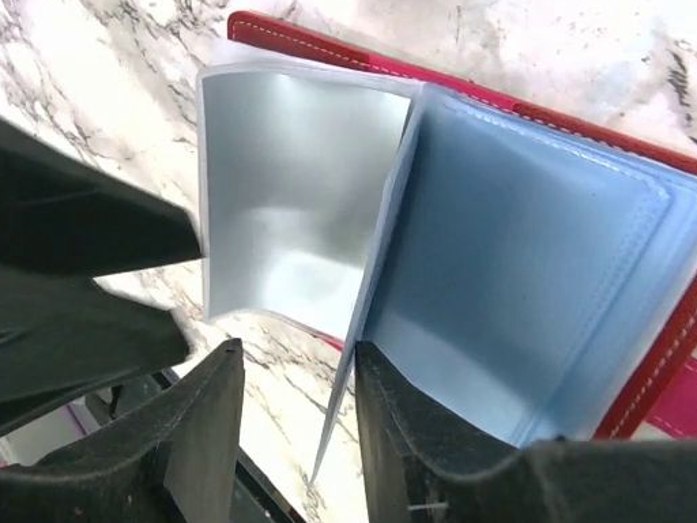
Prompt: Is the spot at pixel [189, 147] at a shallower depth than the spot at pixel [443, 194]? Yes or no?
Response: No

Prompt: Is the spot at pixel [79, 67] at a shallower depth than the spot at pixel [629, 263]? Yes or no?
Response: No

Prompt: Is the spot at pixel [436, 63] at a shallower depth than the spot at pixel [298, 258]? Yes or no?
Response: Yes

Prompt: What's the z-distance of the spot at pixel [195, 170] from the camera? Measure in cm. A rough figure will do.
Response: 23

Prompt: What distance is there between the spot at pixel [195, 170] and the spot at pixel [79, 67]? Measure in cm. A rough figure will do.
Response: 10

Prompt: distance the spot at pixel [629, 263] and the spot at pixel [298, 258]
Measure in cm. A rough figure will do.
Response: 10

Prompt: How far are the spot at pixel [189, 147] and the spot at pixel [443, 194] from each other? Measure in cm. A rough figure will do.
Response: 13

